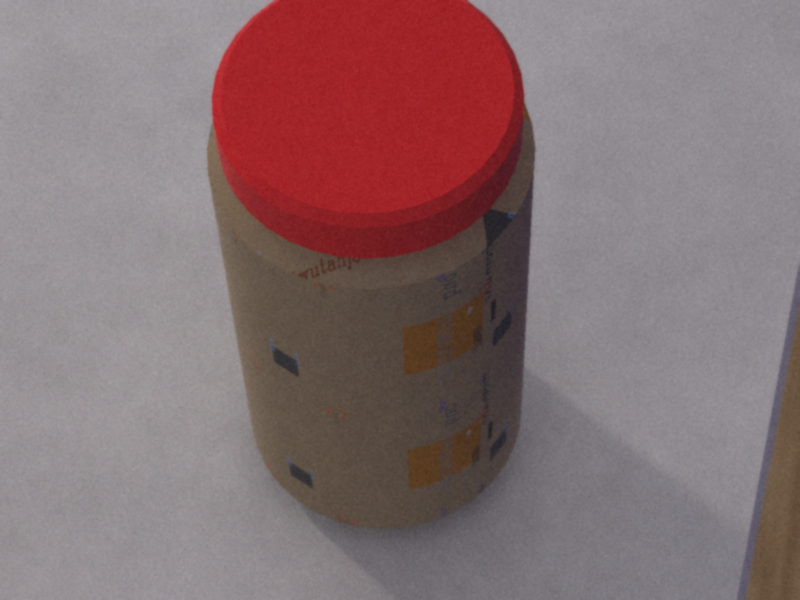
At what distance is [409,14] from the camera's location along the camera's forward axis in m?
0.44

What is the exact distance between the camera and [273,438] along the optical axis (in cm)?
51.2

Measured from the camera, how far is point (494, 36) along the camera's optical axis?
43.8 cm

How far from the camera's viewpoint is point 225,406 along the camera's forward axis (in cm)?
55.2

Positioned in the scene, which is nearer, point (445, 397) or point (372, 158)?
point (372, 158)

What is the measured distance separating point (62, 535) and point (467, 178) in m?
0.17

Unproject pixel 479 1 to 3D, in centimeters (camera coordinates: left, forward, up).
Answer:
(-2.2, 61.5, 8.3)

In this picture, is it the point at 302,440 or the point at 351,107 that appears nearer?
the point at 351,107

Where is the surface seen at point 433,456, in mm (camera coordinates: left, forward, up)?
(-8, 499, -35)

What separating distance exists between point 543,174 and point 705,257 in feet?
0.16

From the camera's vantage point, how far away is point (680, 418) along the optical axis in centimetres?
54.7

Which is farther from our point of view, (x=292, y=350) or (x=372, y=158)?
(x=292, y=350)

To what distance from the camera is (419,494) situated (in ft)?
1.69

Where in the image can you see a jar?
(376, 249)

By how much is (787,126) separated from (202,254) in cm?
15.9

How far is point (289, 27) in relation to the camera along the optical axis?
0.44m

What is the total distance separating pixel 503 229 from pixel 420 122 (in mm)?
28

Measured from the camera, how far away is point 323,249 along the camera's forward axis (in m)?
0.43
